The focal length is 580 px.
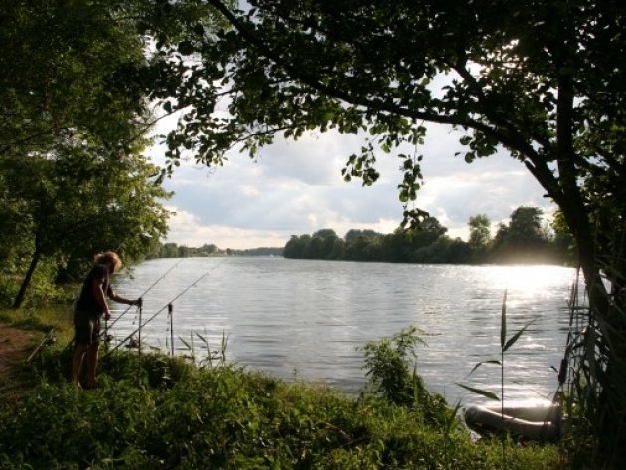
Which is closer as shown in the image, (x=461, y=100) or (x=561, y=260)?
(x=461, y=100)

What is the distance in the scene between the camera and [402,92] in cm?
595

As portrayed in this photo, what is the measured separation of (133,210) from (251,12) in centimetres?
1835

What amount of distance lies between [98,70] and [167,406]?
6.08 metres

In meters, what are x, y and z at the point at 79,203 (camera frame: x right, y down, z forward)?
(-8.64, -1.18, 21.61)

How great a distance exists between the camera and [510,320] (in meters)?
37.7

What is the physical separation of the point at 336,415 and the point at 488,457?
2.00 metres

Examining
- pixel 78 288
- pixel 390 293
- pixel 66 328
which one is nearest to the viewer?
pixel 66 328

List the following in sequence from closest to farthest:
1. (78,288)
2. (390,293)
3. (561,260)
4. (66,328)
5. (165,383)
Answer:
(165,383) → (561,260) → (66,328) → (78,288) → (390,293)

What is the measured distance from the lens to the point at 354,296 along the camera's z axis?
174ft

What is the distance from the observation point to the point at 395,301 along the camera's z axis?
48.2 metres

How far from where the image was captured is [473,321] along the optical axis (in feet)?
119

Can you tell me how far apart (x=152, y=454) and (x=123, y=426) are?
1.84 ft

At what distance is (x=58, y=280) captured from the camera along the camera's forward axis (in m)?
43.4

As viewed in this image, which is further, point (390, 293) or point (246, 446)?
point (390, 293)

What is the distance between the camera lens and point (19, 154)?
55.2 feet

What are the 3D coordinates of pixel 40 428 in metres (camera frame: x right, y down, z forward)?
(-2.93, 2.08, 6.27)

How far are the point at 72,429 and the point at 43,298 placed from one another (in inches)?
919

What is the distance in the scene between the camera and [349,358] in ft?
72.4

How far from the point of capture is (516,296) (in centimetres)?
5766

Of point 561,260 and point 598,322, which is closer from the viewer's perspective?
point 598,322

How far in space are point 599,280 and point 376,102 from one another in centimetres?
279

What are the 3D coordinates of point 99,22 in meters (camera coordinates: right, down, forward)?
(-3.27, -3.26, 8.93)
